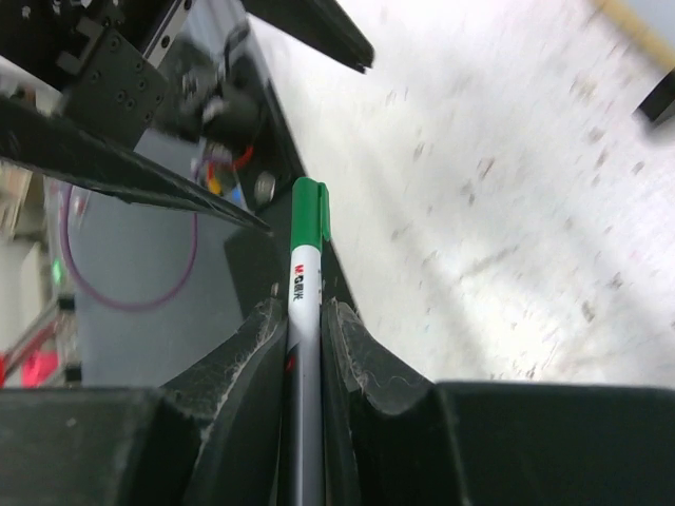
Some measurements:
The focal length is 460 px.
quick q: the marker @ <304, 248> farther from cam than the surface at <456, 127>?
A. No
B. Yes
A
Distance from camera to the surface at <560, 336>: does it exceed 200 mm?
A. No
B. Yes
B
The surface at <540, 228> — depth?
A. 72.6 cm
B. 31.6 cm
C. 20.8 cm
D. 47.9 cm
B
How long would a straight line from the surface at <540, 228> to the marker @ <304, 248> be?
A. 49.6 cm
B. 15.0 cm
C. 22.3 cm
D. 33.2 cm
C
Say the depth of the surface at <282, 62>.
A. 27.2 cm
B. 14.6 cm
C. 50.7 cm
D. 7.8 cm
C
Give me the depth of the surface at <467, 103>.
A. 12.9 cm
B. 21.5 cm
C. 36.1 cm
C
